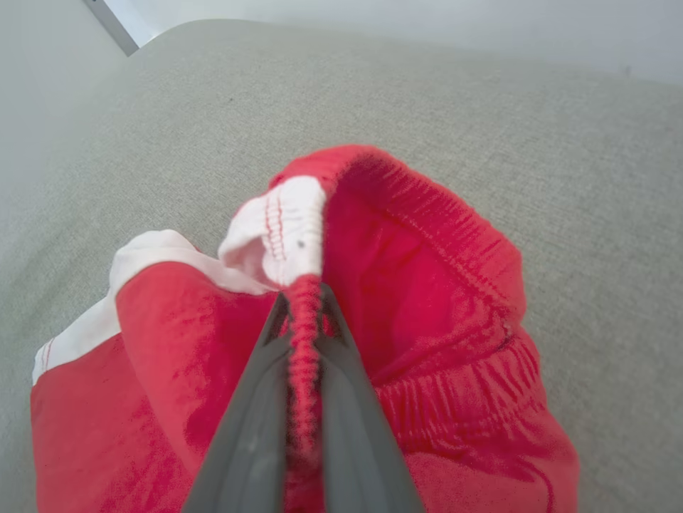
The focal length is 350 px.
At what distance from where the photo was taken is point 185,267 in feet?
0.42

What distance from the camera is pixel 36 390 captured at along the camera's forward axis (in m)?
0.17

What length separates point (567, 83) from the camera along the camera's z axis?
204mm

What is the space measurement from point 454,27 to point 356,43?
0.15 meters

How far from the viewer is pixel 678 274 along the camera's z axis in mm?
130

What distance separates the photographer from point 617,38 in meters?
0.29

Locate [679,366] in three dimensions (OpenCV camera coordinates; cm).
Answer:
(10.8, 3.5, 11.5)

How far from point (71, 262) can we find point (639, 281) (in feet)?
1.03

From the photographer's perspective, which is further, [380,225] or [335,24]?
[335,24]

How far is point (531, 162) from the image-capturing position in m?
0.17

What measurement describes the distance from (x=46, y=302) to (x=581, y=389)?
297mm

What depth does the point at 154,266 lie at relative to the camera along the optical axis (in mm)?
128

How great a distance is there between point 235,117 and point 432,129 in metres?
0.15

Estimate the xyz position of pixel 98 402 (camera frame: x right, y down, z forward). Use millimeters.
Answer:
(-109, 66, 148)

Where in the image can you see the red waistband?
(304, 335)

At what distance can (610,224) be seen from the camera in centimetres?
14.6

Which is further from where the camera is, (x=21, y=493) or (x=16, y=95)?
(x=16, y=95)

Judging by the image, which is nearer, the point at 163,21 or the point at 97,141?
the point at 97,141
